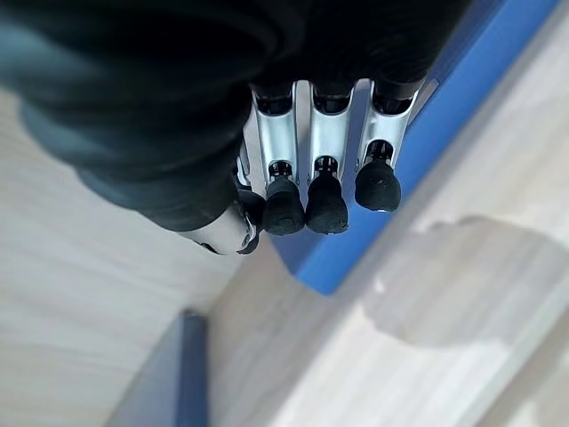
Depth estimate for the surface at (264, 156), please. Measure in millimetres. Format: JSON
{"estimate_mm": 125}
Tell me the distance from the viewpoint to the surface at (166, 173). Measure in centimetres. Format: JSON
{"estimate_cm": 5.5}
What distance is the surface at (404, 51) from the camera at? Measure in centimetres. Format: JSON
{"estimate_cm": 6.9}
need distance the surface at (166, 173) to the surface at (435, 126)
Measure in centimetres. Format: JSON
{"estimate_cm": 22.1}
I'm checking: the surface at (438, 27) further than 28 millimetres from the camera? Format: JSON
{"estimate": true}
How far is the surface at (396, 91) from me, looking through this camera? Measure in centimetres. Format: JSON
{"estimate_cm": 9.6}
